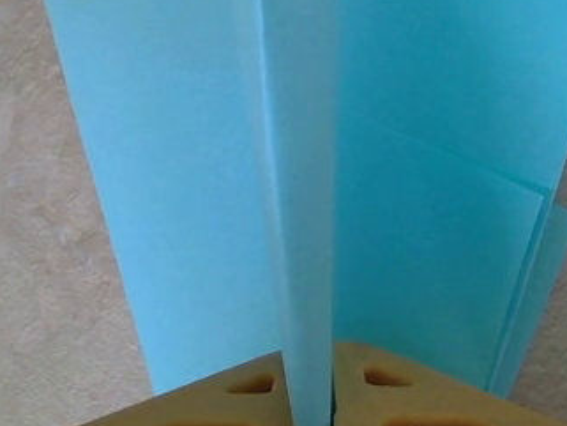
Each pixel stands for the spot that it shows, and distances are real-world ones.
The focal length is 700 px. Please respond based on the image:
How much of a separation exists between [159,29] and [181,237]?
0.110ft

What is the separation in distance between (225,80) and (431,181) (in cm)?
3.6

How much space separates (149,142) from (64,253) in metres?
0.03

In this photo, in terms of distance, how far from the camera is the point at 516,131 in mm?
85

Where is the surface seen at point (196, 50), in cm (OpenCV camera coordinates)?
(-1.4, -2.6, 10.8)

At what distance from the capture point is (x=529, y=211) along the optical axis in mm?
85

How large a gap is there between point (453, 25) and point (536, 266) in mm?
32

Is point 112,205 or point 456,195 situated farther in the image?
point 112,205

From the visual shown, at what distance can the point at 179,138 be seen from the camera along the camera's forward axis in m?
0.11

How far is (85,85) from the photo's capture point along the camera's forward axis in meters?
0.12

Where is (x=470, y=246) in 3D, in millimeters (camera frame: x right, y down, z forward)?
(24, 4, 88)

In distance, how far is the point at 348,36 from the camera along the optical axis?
93mm

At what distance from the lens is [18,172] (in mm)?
129

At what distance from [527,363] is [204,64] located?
0.06 m

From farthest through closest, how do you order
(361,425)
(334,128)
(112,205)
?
(112,205) > (334,128) > (361,425)

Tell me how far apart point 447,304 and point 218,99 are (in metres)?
0.05

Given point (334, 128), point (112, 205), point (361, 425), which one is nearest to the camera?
point (361, 425)

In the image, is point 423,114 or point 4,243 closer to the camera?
point 423,114

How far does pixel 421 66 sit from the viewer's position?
90 millimetres

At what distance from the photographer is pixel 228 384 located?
8.2 centimetres

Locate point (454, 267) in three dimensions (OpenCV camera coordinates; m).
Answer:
(0.022, 0.007, 0.089)

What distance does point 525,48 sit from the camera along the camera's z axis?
83mm

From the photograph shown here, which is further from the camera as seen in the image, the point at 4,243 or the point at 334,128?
the point at 4,243
